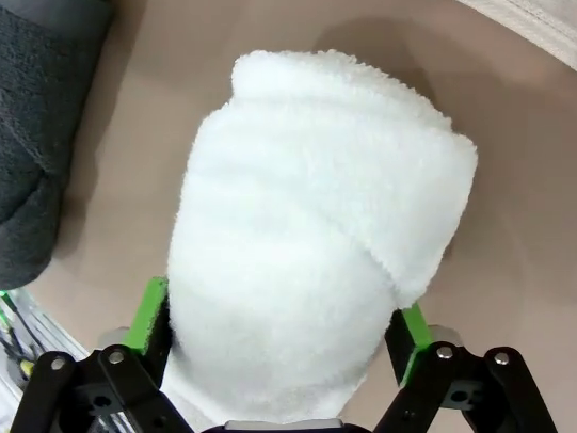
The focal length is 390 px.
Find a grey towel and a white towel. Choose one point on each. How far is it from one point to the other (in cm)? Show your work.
Grey towel: at (38, 14), depth ≈ 13.5 cm
White towel: at (325, 188), depth ≈ 10.1 cm
Gap in the image plane ≈ 14.4 cm
Depth gap = 13.5 − 10.1 = 3.4 cm
Distance = √(gap in the image plane² + depth gap²) = √(14.4² + 3.4²) = 14.8 cm
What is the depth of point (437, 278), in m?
0.15
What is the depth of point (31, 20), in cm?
13.4
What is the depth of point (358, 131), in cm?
10.1
